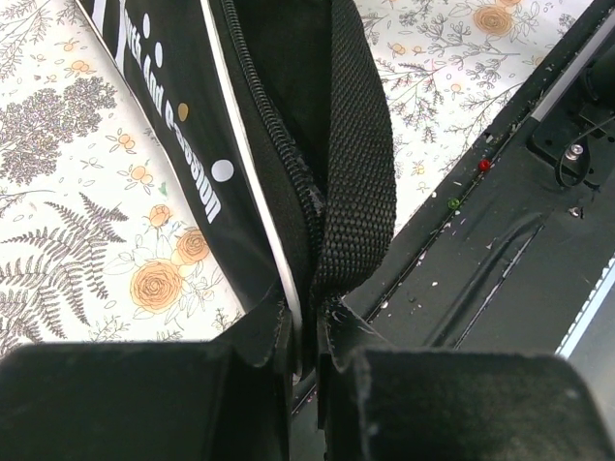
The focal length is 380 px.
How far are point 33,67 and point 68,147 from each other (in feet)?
0.320

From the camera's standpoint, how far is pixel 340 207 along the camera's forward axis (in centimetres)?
11.7

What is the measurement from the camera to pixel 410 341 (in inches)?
10.91

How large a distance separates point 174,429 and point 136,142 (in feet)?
1.100

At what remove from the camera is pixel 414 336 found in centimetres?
27.8

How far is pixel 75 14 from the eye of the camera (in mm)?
370

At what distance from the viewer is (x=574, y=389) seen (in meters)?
0.031

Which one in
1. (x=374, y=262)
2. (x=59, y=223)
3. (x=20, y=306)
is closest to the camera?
(x=374, y=262)

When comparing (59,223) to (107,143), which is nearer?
(59,223)

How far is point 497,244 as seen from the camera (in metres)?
0.301

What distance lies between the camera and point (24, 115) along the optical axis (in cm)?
33.3

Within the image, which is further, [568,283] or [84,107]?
[84,107]

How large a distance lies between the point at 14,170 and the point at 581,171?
479 millimetres

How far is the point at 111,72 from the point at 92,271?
18.9 centimetres

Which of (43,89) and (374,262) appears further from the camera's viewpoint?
(43,89)

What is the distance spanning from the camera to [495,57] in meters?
0.364

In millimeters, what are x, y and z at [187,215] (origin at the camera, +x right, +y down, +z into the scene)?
(-97, -12, 306)

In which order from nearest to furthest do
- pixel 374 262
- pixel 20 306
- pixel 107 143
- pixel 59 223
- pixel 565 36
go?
pixel 374 262 < pixel 20 306 < pixel 59 223 < pixel 107 143 < pixel 565 36

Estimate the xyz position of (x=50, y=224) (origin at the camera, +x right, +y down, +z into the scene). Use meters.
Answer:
(-0.206, -0.005, 0.302)

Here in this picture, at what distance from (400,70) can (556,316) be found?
250 mm

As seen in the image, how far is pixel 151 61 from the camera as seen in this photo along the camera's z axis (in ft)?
0.664

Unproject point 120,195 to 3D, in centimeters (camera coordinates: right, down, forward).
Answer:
(-15.4, -2.9, 31.0)

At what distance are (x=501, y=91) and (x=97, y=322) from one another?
39.9 centimetres
